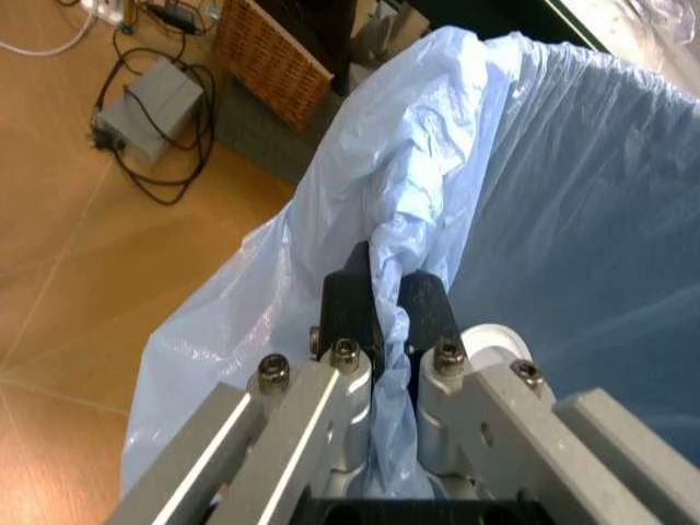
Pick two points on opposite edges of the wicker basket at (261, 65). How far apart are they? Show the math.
Physical size ~ 16.9 cm
Edges: (244, 85), (290, 35)
Size in the image = sqrt((290 - 244)**2 + (85 - 35)**2) = 68 px
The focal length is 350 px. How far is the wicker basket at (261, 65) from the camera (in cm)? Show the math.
Distance = focal length * physical size / size in the image = 350 * 16.9 / 68 = 87.0 cm
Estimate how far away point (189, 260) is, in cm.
80.7
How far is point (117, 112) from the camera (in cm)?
81.0
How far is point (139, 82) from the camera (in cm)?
86.4
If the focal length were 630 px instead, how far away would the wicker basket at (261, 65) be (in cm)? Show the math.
Distance = focal length * physical size / size in the image = 630 * 16.9 / 68 = 156.6 cm
